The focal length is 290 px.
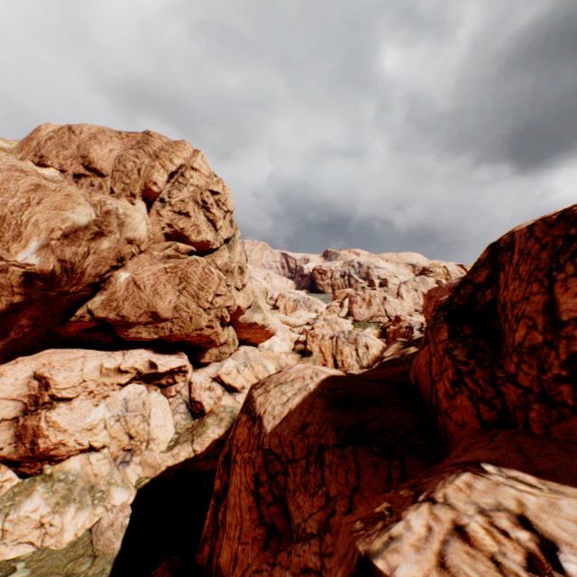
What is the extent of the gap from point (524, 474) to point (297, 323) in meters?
52.4

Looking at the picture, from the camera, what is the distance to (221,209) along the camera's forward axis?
34.7m

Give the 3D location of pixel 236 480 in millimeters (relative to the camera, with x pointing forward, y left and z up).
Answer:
(13555, 2436, -9044)

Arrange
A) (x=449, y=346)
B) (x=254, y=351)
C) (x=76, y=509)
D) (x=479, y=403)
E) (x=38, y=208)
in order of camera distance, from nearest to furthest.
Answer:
1. (x=479, y=403)
2. (x=449, y=346)
3. (x=38, y=208)
4. (x=76, y=509)
5. (x=254, y=351)

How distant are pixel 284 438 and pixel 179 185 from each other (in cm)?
2953

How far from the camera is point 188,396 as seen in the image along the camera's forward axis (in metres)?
33.2

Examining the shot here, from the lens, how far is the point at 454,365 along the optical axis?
961 cm

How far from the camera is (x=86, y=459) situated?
23000 millimetres

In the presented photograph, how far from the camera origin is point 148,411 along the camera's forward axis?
1104 inches

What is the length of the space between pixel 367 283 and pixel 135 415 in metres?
49.6

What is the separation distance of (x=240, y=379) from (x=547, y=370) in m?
31.5

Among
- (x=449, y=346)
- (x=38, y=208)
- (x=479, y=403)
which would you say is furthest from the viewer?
(x=38, y=208)

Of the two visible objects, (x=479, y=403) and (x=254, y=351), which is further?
(x=254, y=351)

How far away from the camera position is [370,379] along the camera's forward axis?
54.4 feet

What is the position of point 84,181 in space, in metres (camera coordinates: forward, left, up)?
(28.97, 20.50, 10.73)

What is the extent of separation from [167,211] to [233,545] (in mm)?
29585

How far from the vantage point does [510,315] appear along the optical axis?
841 cm

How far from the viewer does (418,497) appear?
5.58 metres

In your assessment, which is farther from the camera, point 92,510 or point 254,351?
point 254,351

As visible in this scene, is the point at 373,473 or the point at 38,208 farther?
the point at 38,208

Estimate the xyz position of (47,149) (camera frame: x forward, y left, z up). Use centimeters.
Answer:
(2814, 2352, 1359)

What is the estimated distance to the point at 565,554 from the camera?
12.1 ft

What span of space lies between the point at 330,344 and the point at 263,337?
34.8 ft
